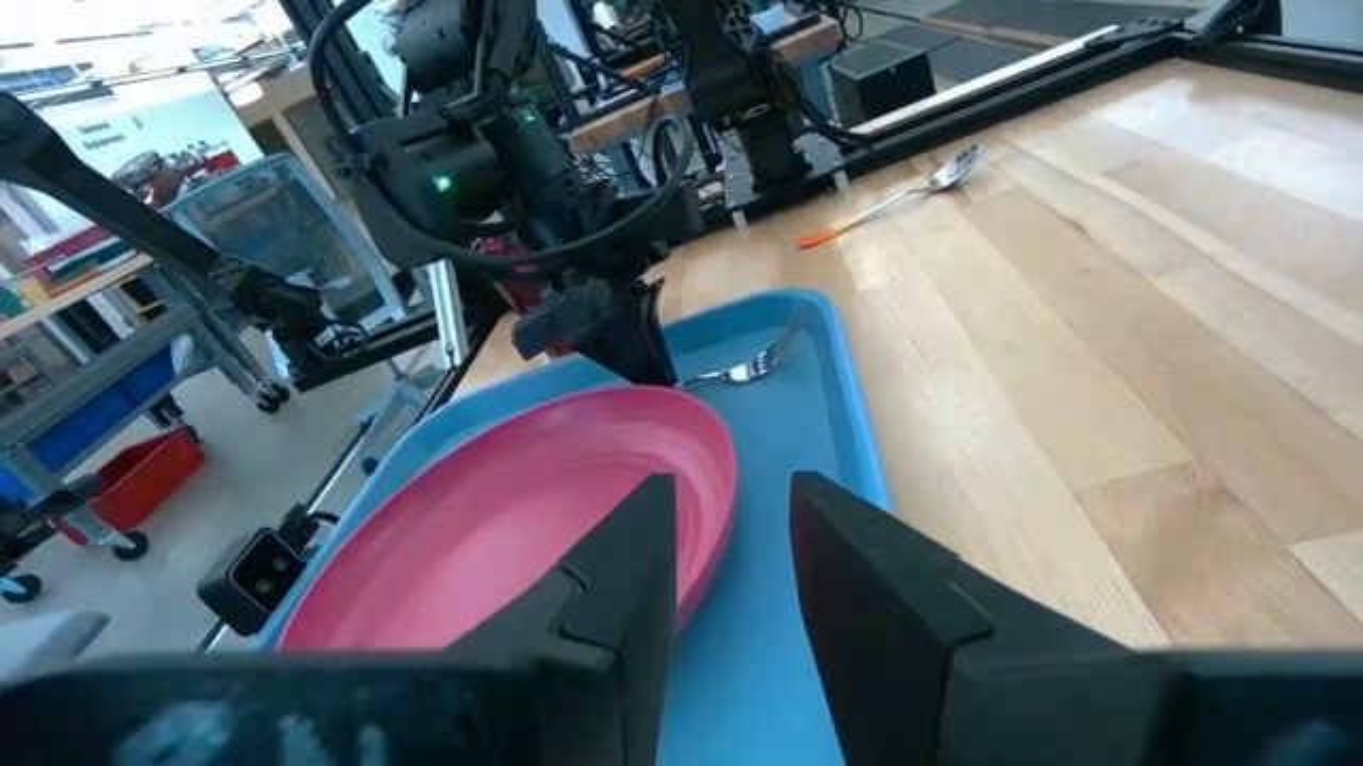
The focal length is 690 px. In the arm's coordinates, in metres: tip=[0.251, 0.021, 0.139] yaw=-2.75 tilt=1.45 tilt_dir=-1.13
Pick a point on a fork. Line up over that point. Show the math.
Fork: at (759, 364)
Where the gripper would land: below the image
Error right in the image ≈ -0.015 m
Error up in the image ≈ 0.322 m
Image right, in the arm's axes = (cos(yaw), sin(yaw)) = (cos(-2.75), sin(-2.75)) = (-0.924, -0.382)
Image up, in the arm's axes = (-sin(yaw), cos(yaw)) = (0.382, -0.924)
Move = error right * image right + error up * image up = -0.015 * (-0.924, -0.382) + 0.322 * (0.382, -0.924) = (0.137, -0.292) m
New position = tip + move = (0.251, 0.021) + (0.137, -0.292) = (0.388, -0.271) m
Distance to move = sqrt(0.137^2 + (-0.292)^2) = 0.323 m
Lined up before moving (within 0.02 m)? 0.323 >= 0.02, so no
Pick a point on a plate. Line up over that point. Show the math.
Plate: at (475, 528)
Where the gripper would land: below the image
Error right in the image ≈ -0.206 m
Error up in the image ≈ 0.242 m
Image right, in the arm's axes = (cos(yaw), sin(yaw)) = (cos(-2.75), sin(-2.75)) = (-0.924, -0.382)
Image up, in the arm's axes = (-sin(yaw), cos(yaw)) = (0.382, -0.924)
Move = error right * image right + error up * image up = -0.206 * (-0.924, -0.382) + 0.242 * (0.382, -0.924) = (0.283, -0.145) m
New position = tip + move = (0.251, 0.021) + (0.283, -0.145) = (0.534, -0.124) m
Distance to move = sqrt(0.283^2 + (-0.145)^2) = 0.318 m
Lined up before moving (within 0.02 m)? 0.318 >= 0.02, so no
